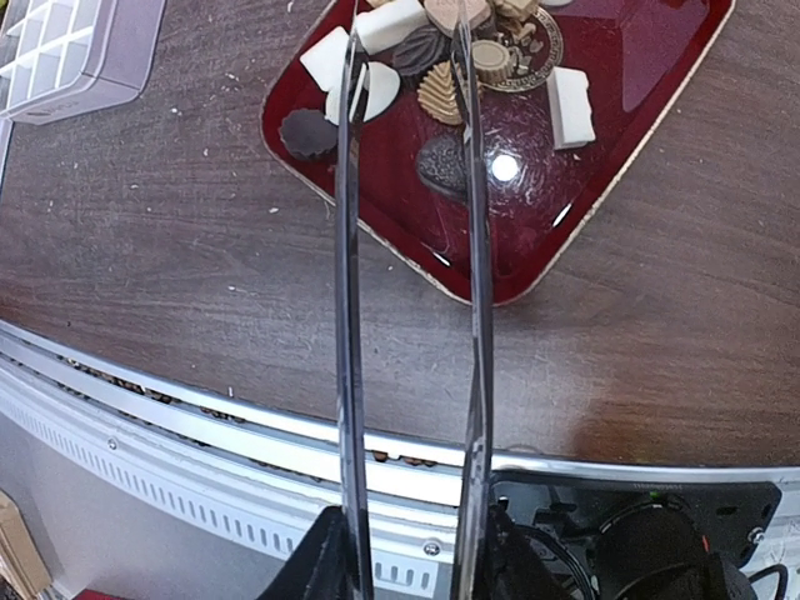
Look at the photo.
Is the part of the red tray at [640, 49] lost if only the right half of the frame is kept?
1) no 2) yes
1
Hooking the red tray at [640, 49] and towing it leftward across the picture would take it which way, away from the centre or toward the centre?
1) away from the centre 2) toward the centre
2
